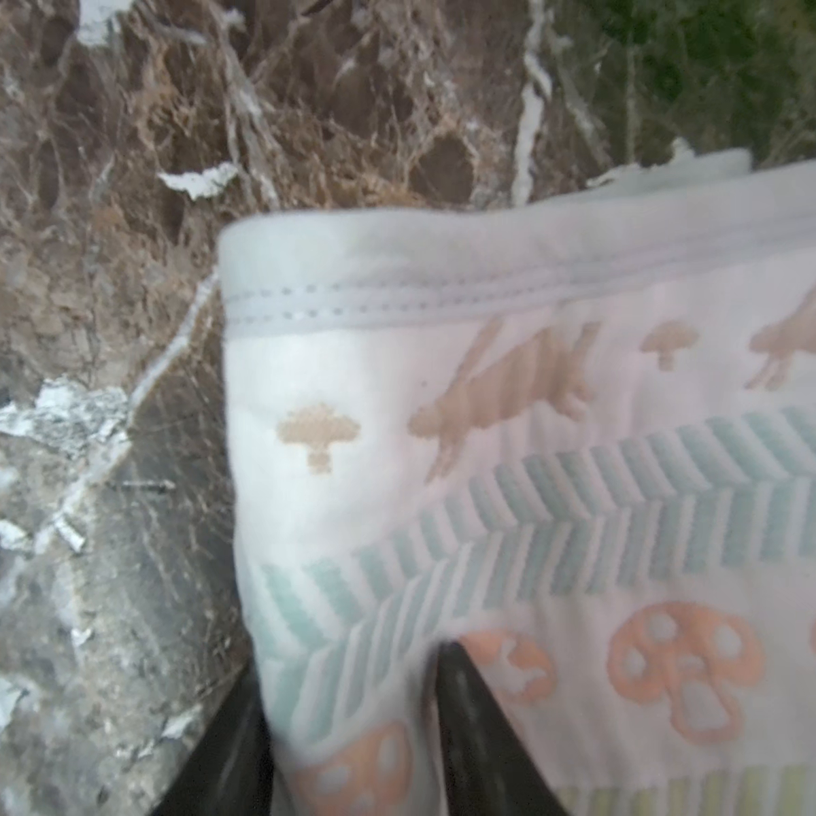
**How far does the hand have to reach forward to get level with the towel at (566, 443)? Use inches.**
Roughly 0.6 inches.

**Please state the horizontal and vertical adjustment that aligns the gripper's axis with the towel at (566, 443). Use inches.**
Move the gripper 1.7 inches to the right and 1.6 inches up.

